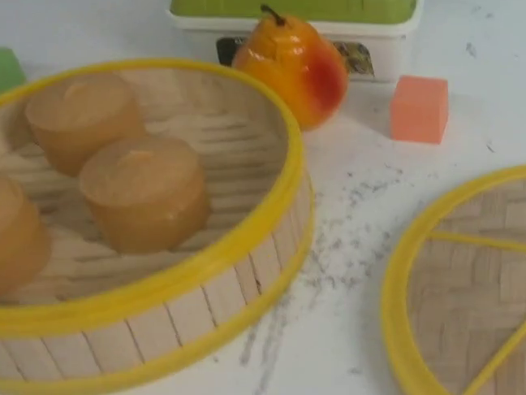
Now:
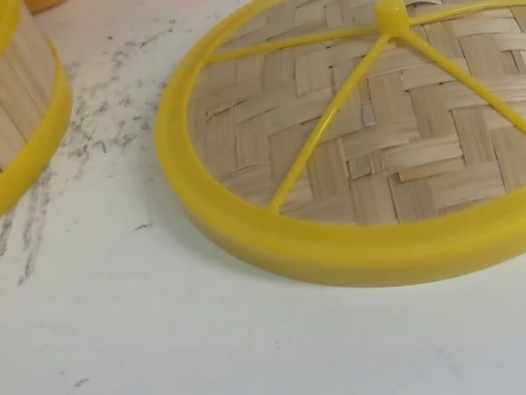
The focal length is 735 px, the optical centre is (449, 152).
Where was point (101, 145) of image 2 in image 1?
[331, 280]
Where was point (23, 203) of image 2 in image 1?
[266, 320]
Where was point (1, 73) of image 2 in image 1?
[280, 221]
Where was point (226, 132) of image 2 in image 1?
[436, 315]
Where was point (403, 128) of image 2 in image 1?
out of view
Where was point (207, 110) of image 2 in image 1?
[423, 287]
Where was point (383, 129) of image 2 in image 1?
out of view
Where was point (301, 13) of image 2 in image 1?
[511, 213]
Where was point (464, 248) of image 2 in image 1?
out of view
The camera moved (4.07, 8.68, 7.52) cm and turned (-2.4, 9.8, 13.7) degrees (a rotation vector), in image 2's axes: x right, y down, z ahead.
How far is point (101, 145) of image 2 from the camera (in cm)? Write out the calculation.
Match in image 1: (331, 280)
Lens distortion: small
Corrected for the turn = (331, 280) rotated by (2.4, -9.8, -13.7) degrees = (232, 293)
Parallax in y = 293 − 145 = 148 px
Pixels from centre = 293 − 152 = 141 px
Depth = (focal length × move down − pixels from centre × move ahead) ÷ parallax = (735 × 8.68 − 141 × 7.52) ÷ 148 = (6379.8 − 1060.32) ÷ 148 = 5319.48 ÷ 148 = 35.9 cm
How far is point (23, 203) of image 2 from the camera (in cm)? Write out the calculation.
Match in image 1: (266, 320)
Lens distortion: small
Corrected for the turn = (266, 320) rotated by (2.4, -9.8, -13.7) degrees = (174, 352)
Parallax in x = 174 − 23 = 151 px
Pixels from centre = 174 − 449 = -275 px
Depth = (focal length × move right − pixels from centre × move ahead) ÷ parallax = (735 × 4.07 − (-275) × 7.52) ÷ 151 = (2991.45 − (-2068)) ÷ 151 = 5059.45 ÷ 151 = 33.5 cm
